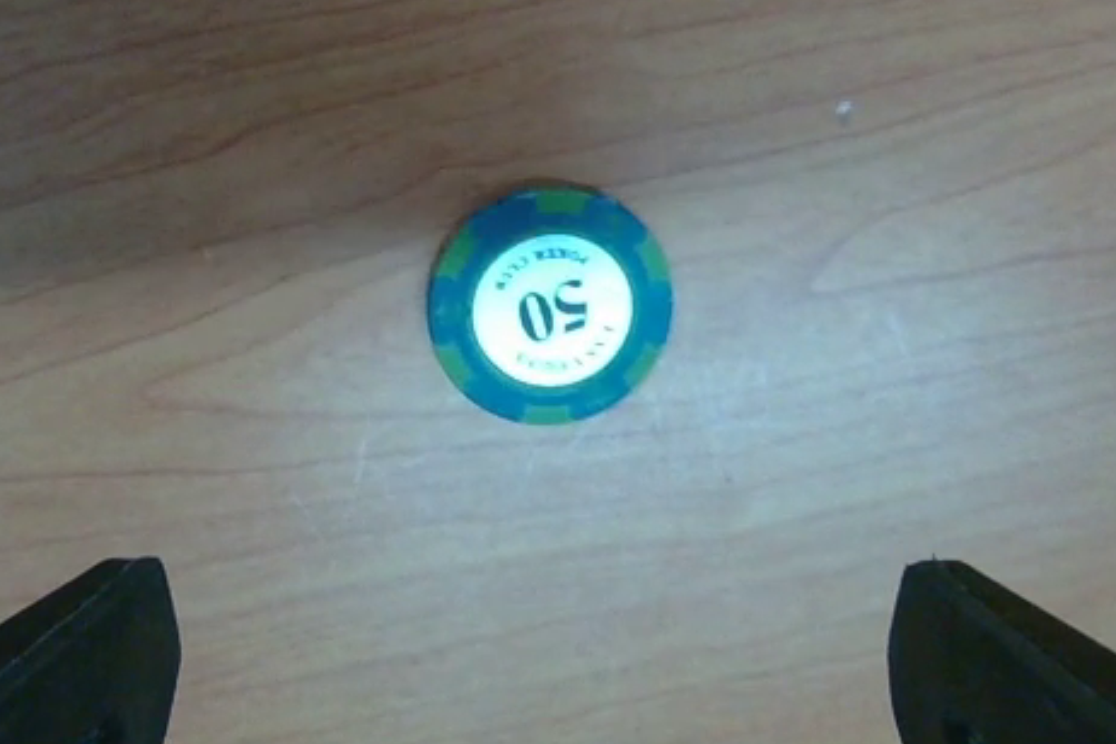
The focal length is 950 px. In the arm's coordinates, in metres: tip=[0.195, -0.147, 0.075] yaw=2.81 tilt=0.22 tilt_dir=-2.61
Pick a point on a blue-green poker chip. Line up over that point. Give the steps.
Blue-green poker chip: at (549, 303)
Spot straight below the gripper: (479, 390)
Error right in the picture ≈ 0.012 m
Error up in the picture ≈ 0.015 m
Picture right, in the arm's axes = (cos(yaw), sin(yaw)) = (cos(2.81), sin(2.81)) = (-0.946, 0.326)
Picture up, in the arm's axes = (-sin(yaw), cos(yaw)) = (-0.326, -0.946)
Move = error right · picture right + error up · picture up = 0.012 · (-0.946, 0.326) + 0.015 · (-0.326, -0.946) = (-0.016, -0.010) m
New position = tip + move = (0.195, -0.147) + (-0.016, -0.010) = (0.179, -0.157) m
Distance to move = √((-0.016)² + (-0.010)²) = 0.019 m
Lined up before moving (within 0.02 m)? 0.019 < 0.02, so yes
